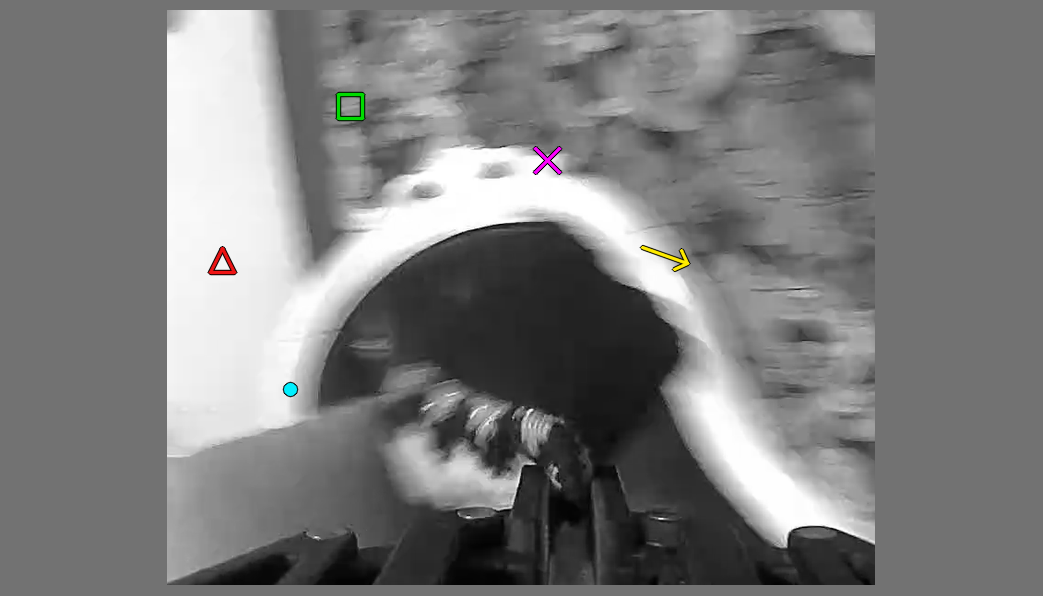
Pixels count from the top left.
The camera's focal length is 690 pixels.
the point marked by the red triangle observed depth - 770 millimetres
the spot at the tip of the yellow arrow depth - 538 millimetres
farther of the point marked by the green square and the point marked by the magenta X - the point marked by the green square
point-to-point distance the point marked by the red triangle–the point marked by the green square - 239 millimetres
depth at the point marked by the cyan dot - 699 millimetres
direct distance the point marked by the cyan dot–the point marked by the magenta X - 360 millimetres
